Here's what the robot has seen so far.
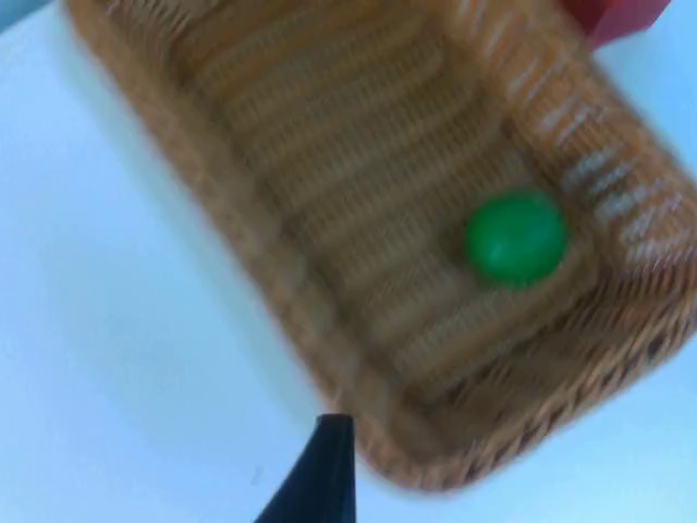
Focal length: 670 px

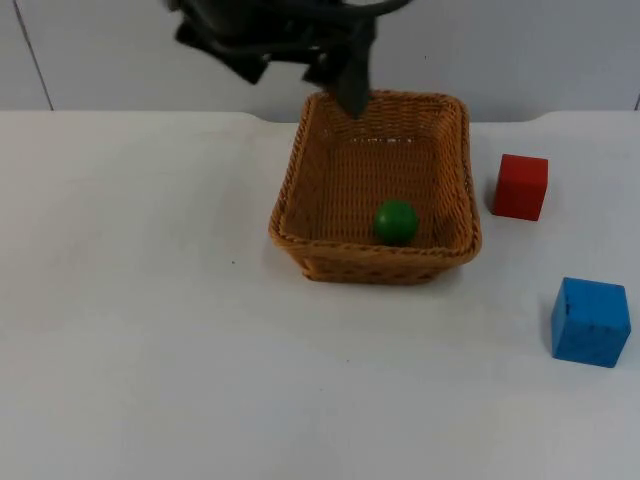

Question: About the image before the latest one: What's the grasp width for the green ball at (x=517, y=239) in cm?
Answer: 5.2

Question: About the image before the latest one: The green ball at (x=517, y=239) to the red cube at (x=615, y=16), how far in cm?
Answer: 12.6

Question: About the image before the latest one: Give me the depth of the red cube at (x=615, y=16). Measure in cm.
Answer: 34.3

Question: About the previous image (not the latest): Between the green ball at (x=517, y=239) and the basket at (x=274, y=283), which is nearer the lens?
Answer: basket

